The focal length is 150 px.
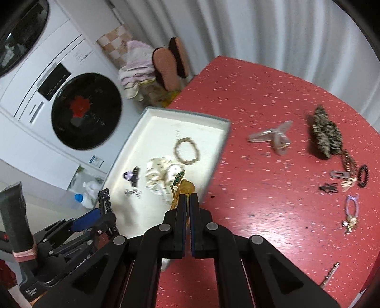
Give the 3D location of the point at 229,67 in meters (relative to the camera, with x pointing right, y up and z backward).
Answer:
(0.133, 0.293, -0.369)

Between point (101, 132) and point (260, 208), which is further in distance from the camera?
point (101, 132)

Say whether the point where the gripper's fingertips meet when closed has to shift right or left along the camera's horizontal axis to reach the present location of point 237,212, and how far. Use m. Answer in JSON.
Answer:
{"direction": "right", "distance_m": 0.084}

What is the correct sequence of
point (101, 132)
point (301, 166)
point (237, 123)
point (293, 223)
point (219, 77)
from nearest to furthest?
1. point (293, 223)
2. point (301, 166)
3. point (237, 123)
4. point (219, 77)
5. point (101, 132)

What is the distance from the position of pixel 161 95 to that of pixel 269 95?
957 mm

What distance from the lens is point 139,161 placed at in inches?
12.39

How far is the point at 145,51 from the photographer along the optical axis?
561 mm

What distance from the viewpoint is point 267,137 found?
0.786 ft

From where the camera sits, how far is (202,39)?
1.825 ft

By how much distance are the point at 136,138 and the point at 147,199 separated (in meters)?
0.152

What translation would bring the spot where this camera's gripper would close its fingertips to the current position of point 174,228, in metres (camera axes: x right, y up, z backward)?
(-0.008, -0.003, 0.048)

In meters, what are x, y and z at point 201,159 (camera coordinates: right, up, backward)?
(0.029, 0.006, -0.273)

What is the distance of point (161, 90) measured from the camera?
1.048 metres

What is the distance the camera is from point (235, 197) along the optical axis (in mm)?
231

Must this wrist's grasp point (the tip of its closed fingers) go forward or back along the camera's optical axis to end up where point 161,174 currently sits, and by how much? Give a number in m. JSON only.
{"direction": "forward", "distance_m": 0.096}

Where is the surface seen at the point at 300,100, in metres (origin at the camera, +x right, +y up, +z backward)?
(0.285, 0.153, -0.256)

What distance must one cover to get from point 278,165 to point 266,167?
0.079ft

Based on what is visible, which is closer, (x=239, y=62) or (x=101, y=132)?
(x=239, y=62)

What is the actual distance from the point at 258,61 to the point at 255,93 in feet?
1.455

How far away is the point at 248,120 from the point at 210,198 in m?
0.179

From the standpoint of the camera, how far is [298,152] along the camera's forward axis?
220mm

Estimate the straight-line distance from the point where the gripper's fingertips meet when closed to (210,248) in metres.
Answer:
0.065

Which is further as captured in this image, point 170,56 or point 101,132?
point 101,132

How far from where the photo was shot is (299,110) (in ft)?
0.815

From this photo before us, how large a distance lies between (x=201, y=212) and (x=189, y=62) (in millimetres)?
870

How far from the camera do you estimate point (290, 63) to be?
15.61 inches

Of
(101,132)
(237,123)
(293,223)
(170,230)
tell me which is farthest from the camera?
(101,132)
